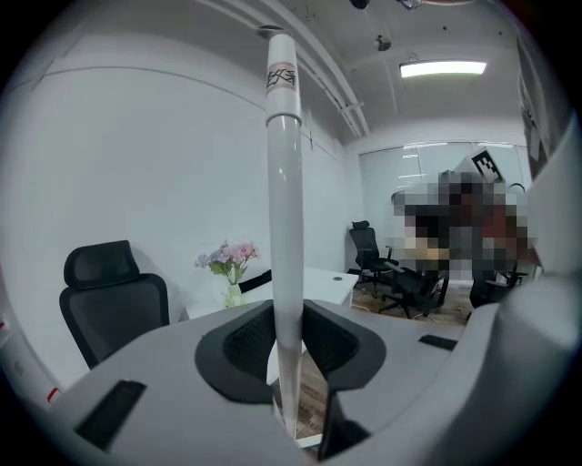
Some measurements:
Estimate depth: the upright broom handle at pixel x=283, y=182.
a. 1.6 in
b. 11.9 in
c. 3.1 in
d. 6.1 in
c
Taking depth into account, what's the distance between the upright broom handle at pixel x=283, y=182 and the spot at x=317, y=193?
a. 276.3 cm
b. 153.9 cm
b
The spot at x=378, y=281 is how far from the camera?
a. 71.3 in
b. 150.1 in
a
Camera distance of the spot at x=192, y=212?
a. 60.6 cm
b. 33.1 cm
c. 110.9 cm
a
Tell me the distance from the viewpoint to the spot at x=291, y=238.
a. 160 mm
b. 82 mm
b
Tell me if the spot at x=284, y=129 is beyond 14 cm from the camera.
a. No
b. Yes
a
